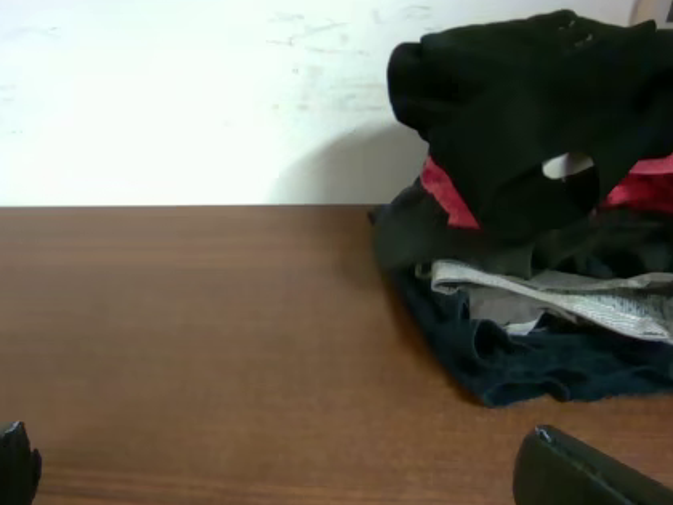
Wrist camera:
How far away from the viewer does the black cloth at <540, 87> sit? 0.327 m
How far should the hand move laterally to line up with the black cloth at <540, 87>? right: 0.167 m
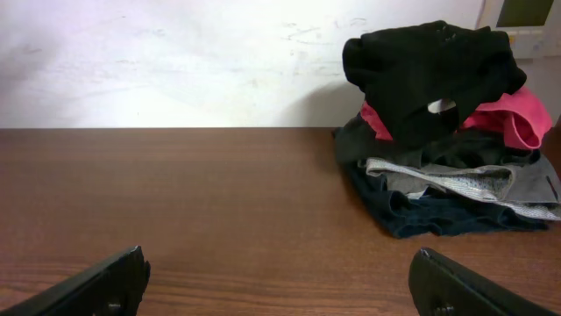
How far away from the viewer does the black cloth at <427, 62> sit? 0.326 m
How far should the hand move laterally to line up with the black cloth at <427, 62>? right: 0.170 m
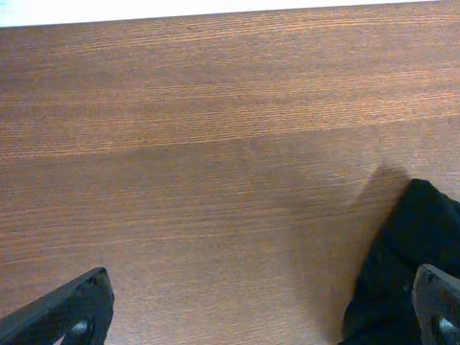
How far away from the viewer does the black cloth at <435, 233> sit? 0.309 m
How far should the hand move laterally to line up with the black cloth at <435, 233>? right: 0.170 m
